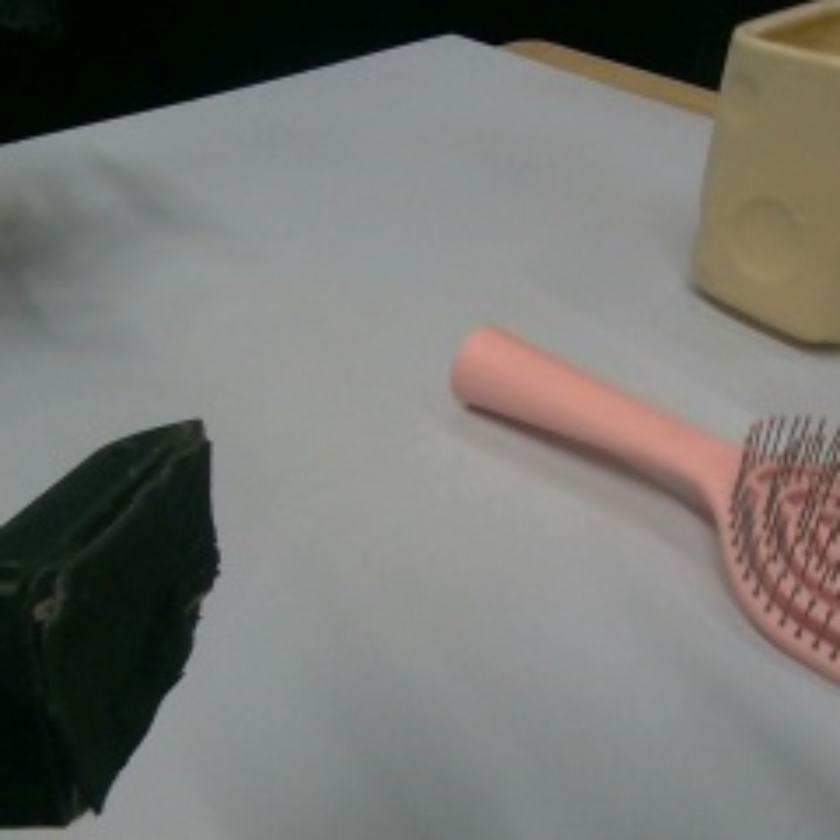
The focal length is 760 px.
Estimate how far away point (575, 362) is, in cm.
30.9
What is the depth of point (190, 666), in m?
0.211
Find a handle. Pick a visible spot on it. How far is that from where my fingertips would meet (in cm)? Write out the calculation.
Where the fingertips would meet: pixel (514, 463), depth ≈ 11.2 cm
Handle: pixel (519, 383), depth ≈ 26.0 cm
Ahead = object depth - fingertip depth = 26.0 - 11.2 = 14.8 cm
Right of the fingertips ≈ 1.4 cm
Down from the fingertips ≈ -1.9 cm
Distance = sqrt(ahead^2 + right^2 + down^2) = sqrt(14.8^2 + 1.4^2 + (-1.9)^2) = 15.0 cm
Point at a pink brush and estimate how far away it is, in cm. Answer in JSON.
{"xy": [778, 481], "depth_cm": 22.2}
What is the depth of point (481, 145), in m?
0.481
